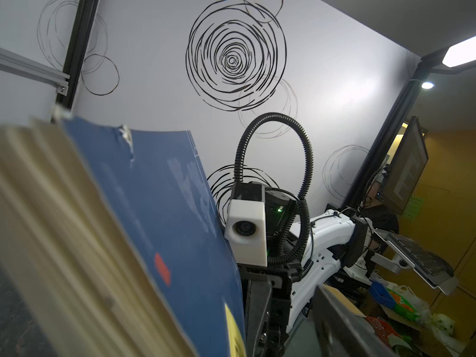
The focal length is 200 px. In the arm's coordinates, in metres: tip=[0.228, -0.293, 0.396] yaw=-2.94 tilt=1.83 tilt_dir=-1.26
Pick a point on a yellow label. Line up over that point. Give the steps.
Yellow label: at (234, 335)
Where the gripper would land: (219, 329)
Offset right in the picture ≈ 0.009 m
Offset up in the picture ≈ 0.005 m, after correcting for the viewing angle (in raw pixels, the point is below the landing spot)
Picture right, in the arm's axes = (cos(yaw), sin(yaw)) = (cos(-2.94), sin(-2.94)) = (-0.980, -0.200)
Picture up, in the arm's axes = (-sin(yaw), cos(yaw)) = (0.200, -0.980)
Move = offset right · picture right + offset up · picture up = 0.009 · (-0.980, -0.200) + 0.005 · (0.200, -0.980) = (-0.008, -0.007) m
Target = tip + move = (0.228, -0.293) + (-0.008, -0.007) = (0.220, -0.300) m
Distance to move = √((-0.008)² + (-0.007)²) = 0.011 m
Lined up before moving (within 0.02 m)? 0.011 < 0.02, so yes
